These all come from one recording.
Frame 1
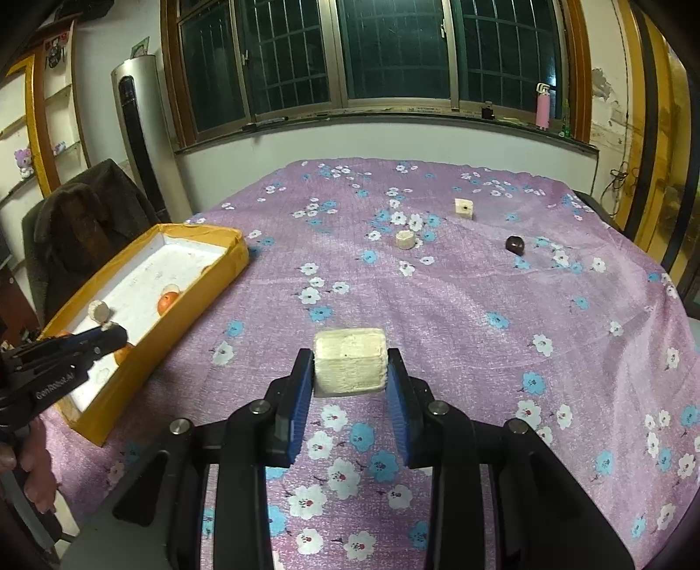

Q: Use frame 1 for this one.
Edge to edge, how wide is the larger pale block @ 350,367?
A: 1.2 inches
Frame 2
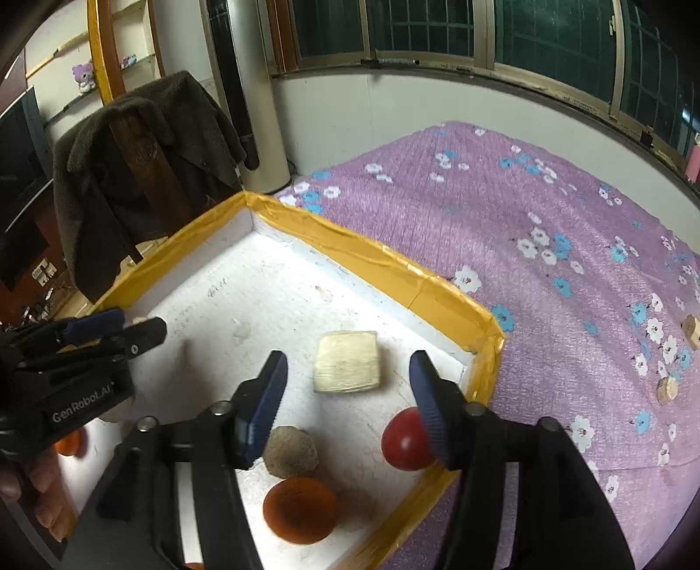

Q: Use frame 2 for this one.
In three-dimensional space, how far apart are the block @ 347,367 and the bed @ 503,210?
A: 9.6 inches
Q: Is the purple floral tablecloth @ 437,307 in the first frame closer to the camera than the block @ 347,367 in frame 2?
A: no
